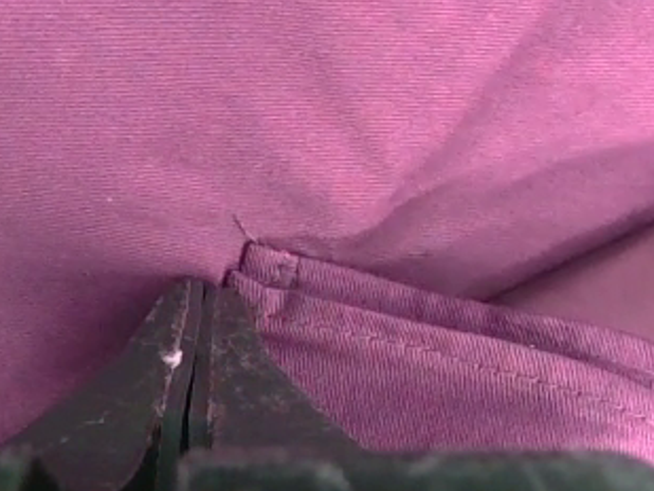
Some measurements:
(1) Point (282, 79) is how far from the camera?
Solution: 12.6 centimetres
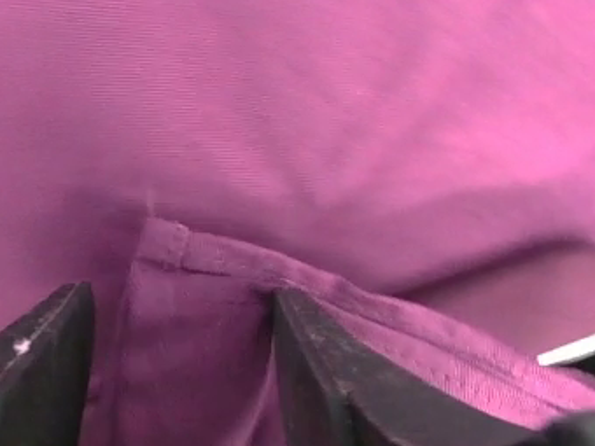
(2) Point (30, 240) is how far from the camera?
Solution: 14.5 centimetres
